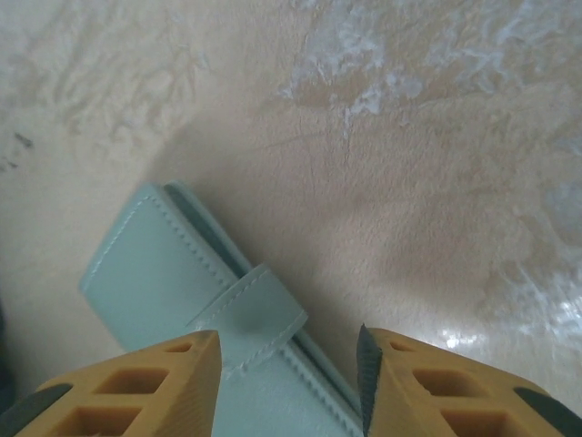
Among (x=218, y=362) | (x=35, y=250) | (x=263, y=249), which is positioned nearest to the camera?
(x=218, y=362)

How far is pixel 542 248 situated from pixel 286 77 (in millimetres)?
83

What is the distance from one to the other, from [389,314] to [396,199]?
0.120 feet

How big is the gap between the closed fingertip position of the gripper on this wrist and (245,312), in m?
0.018

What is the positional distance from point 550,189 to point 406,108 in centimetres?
4.0

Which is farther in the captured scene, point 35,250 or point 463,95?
point 35,250

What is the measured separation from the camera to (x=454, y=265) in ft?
0.328

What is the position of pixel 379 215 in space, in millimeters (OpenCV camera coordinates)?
(27, 0, 105)

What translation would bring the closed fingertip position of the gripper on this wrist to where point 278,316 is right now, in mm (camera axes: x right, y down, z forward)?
(-4, -5, 10)

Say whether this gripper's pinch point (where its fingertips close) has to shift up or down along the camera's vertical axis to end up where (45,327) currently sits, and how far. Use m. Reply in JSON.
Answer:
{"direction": "down", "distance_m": 0.026}

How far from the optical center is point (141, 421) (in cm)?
5.5

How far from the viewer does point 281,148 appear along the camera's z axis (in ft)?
0.368

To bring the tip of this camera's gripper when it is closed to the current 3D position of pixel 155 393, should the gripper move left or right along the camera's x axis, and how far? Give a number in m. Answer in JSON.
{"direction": "left", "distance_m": 0.024}

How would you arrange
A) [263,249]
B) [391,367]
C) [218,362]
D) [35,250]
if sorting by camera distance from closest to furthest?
[391,367]
[218,362]
[263,249]
[35,250]

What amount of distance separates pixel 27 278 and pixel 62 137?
3.35 inches

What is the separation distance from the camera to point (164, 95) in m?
0.124

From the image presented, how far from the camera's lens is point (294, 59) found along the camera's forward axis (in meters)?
0.104

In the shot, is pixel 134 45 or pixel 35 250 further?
pixel 35 250

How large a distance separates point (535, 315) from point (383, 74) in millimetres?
76

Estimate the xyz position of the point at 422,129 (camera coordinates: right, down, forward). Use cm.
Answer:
(3.5, -2.3, 9.5)

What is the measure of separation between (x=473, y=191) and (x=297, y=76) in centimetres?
5.8

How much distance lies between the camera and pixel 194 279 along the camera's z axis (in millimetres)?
109

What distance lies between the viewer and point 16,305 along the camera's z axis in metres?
0.197

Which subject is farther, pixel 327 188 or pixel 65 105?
pixel 65 105

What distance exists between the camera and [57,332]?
18.8 centimetres

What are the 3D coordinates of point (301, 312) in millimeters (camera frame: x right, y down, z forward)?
(4, 28, 105)

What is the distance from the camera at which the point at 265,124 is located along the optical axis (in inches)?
4.41
